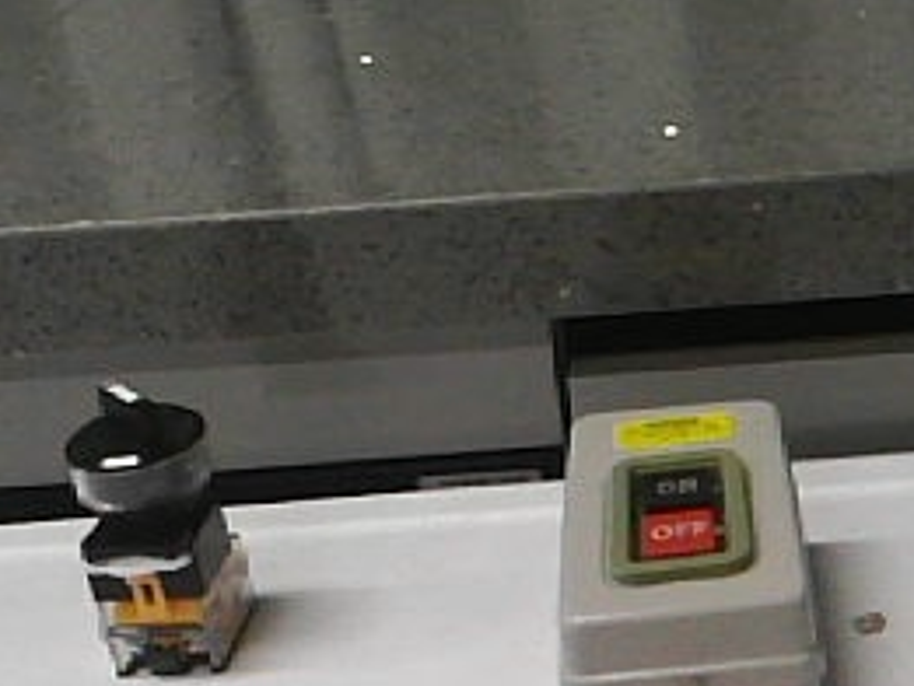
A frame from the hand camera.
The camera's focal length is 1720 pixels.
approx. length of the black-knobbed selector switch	74 millimetres
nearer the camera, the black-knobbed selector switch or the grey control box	the grey control box
